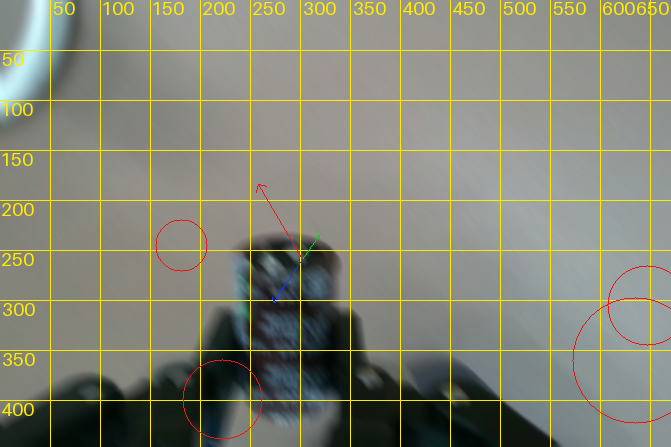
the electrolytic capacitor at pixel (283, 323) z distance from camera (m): 0.14
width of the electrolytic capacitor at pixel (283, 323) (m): 0.03
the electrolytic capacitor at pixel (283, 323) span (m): 0.05
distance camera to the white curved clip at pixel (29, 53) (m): 0.26
